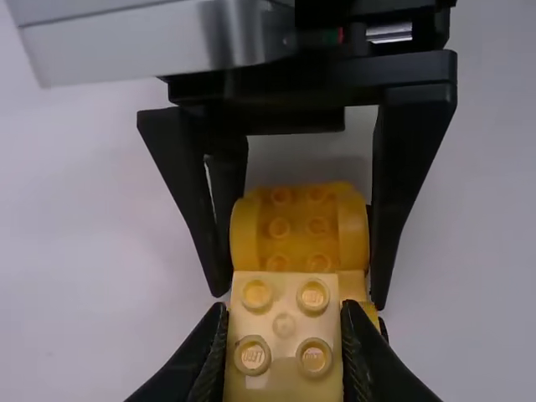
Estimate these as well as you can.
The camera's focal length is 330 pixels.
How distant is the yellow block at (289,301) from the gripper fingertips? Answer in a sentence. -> Measured at the fingertips, my distance to the yellow block at (289,301) is 0.9 centimeters.
